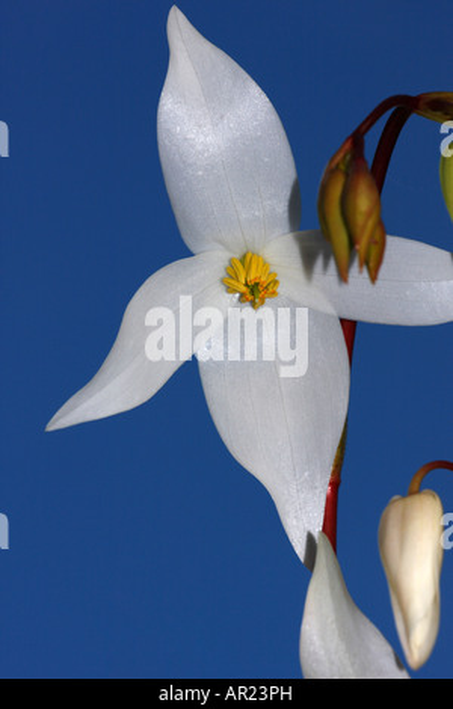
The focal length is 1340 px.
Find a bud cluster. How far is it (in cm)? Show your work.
Location: (352, 210)
Opposite edges: (343, 144), (373, 281)
Apparent size = √((373 − 343)² + (281 − 144)²) = 140 px
Real size ≈ 1.4 cm
Depth = focal length × real size ÷ apparent size = 1340 × 1.4 ÷ 140 = 13.4 cm
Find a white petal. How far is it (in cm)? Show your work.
Location: (284, 418)
Opposite edges: (278, 297), (308, 566)
Apparent size = √((308 − 278)² + (566 − 297)²) = 271 px
Real size ≈ 3.1 cm
Depth = focal length × real size ÷ apparent size = 1340 × 3.1 ÷ 271 = 15.3 cm
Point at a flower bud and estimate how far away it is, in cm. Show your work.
Location: (414, 569)
Opposite edges: (411, 495), (417, 669)
Apparent size = √((417 − 411)² + (669 − 495)²) = 174 px
Real size ≈ 1.8 cm
Depth = focal length × real size ÷ apparent size = 1340 × 1.8 ÷ 174 = 13.9 cm
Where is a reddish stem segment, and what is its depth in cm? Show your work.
Location: (351, 325)
Opposite edges: (332, 546), (391, 98)
Apparent size = √((391 − 332)² + (546 − 98)²) = 452 px
Real size ≈ 5.2 cm
Depth = focal length × real size ÷ apparent size = 1340 × 5.2 ÷ 452 = 15.4 cm
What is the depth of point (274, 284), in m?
0.16
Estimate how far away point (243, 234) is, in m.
0.16
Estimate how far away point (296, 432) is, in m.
0.15
